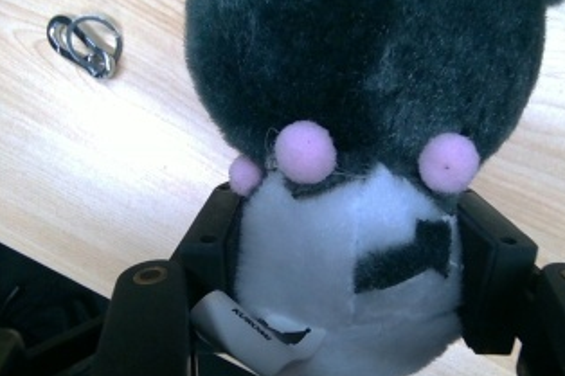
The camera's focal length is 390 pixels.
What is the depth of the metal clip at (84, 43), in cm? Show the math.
Physical span: about 3.3 cm
Endpoints: (72, 62), (102, 17)
Span in pixels = sqrt((102 - 72)^2 + (62 - 17)^2) = 54 px
Depth = focal length * physical span / span in pixels = 390 * 3.3 / 54 = 23.8 cm
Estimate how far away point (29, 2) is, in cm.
24.5
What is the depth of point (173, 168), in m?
0.257
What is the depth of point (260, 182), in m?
0.081
